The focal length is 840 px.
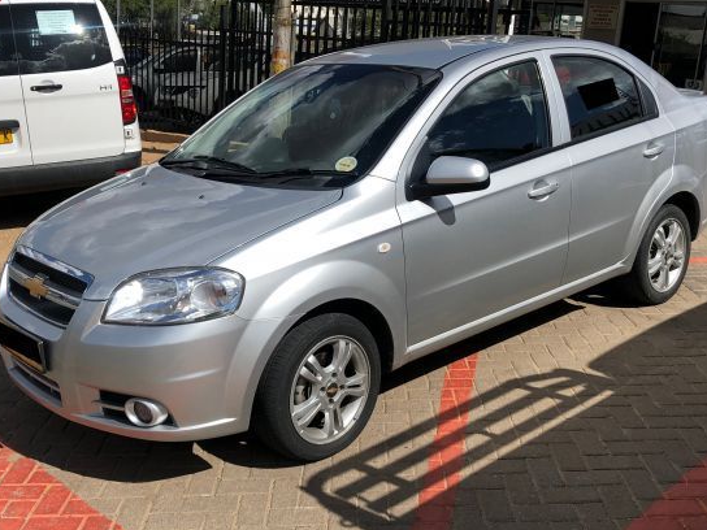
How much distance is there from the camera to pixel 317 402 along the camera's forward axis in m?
3.65

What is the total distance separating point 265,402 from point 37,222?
1.62m

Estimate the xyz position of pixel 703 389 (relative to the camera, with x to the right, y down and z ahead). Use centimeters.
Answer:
(183, 65, 450)

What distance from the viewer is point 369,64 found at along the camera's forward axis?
4.55 metres

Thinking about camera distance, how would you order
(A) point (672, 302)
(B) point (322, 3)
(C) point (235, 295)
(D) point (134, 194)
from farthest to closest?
(B) point (322, 3) > (A) point (672, 302) > (D) point (134, 194) > (C) point (235, 295)

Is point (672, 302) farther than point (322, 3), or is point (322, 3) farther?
point (322, 3)

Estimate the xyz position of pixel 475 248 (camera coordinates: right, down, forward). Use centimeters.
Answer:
(59, -8, 411)

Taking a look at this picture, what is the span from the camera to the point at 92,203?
4145mm

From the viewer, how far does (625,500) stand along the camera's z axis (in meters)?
3.50

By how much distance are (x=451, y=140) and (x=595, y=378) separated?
1.55m

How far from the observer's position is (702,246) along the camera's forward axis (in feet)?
24.2

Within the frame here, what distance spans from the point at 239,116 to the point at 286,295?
1765 mm

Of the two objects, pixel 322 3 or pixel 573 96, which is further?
pixel 322 3

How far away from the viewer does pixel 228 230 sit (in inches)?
137

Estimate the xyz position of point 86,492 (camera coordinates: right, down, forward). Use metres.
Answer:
(-1.15, 0.98, 3.60)

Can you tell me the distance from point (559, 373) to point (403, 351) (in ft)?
3.75

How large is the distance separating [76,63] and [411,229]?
473 centimetres

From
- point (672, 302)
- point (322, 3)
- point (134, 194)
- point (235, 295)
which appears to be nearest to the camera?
point (235, 295)

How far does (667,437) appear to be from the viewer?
401 centimetres

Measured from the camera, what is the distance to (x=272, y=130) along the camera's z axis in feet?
14.7

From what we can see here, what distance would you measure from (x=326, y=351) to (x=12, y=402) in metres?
1.89

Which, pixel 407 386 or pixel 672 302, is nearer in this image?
pixel 407 386

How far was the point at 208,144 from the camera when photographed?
4688mm
